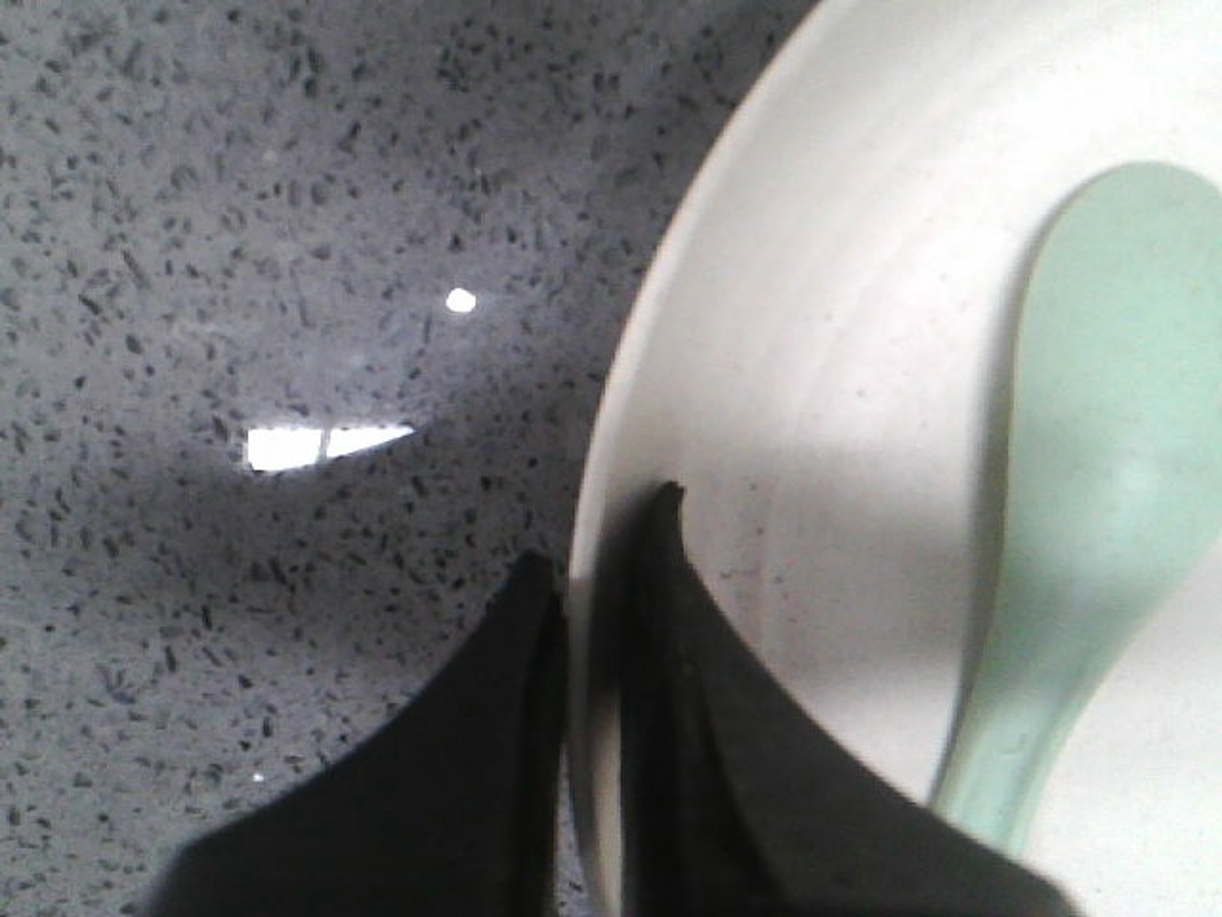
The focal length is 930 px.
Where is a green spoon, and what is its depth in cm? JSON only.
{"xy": [1114, 488], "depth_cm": 14.2}
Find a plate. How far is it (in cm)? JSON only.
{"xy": [812, 371], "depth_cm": 13.8}
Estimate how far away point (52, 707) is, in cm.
13.8
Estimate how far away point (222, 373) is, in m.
0.132
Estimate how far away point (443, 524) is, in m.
0.137
